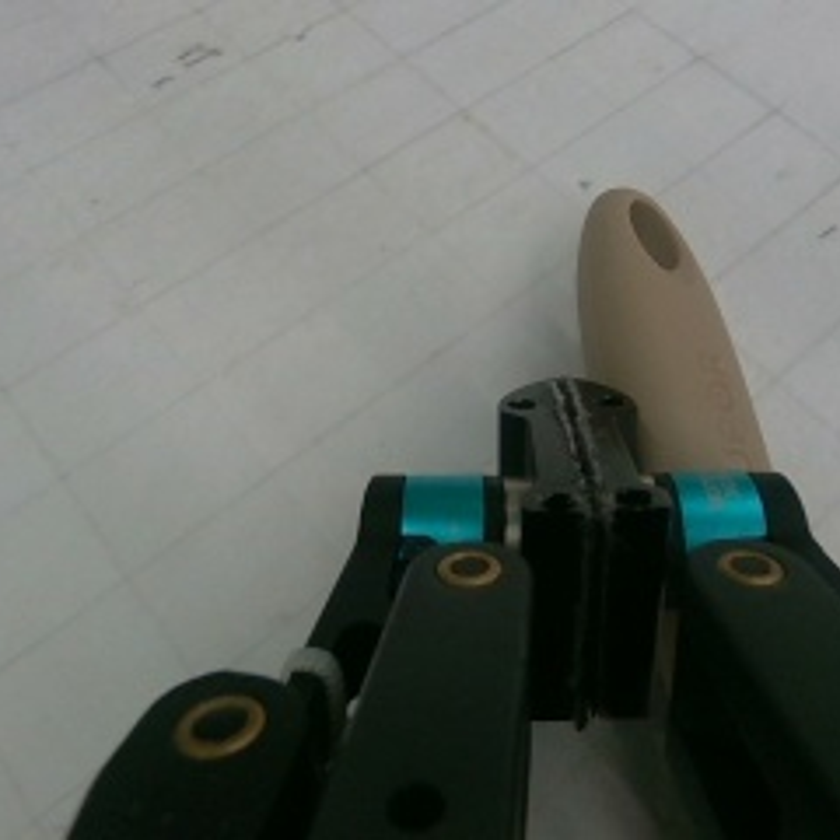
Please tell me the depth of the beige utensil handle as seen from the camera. approximately 10.6 cm
